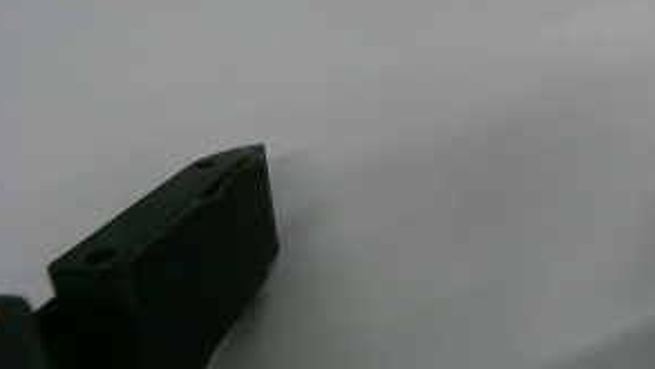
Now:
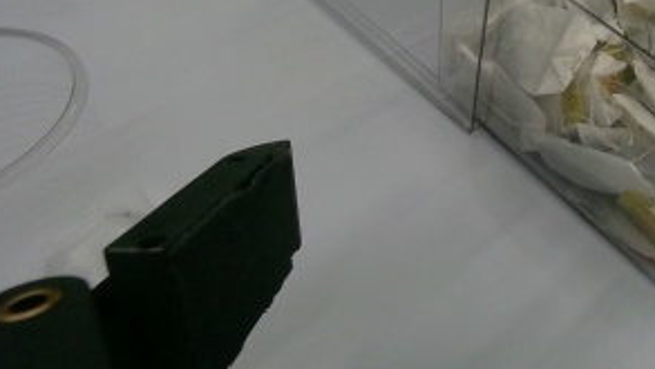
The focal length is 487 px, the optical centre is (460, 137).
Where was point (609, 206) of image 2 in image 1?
out of view
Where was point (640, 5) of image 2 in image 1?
out of view
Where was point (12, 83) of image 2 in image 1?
out of view
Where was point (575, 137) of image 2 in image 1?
out of view
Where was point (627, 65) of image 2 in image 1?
out of view
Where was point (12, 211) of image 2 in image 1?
out of view
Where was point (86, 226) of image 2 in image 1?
out of view
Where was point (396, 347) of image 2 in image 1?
out of view
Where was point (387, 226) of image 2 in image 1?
out of view
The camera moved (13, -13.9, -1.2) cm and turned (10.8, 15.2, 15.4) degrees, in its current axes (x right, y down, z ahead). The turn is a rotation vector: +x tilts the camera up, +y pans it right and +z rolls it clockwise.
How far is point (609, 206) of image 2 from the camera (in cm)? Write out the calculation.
Same point in image 1: out of view, so can't triangulate
Depth ≈ 21.1 cm
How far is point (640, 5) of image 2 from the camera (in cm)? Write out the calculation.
Same point in image 1: out of view, so can't triangulate
Depth ≈ 21.9 cm
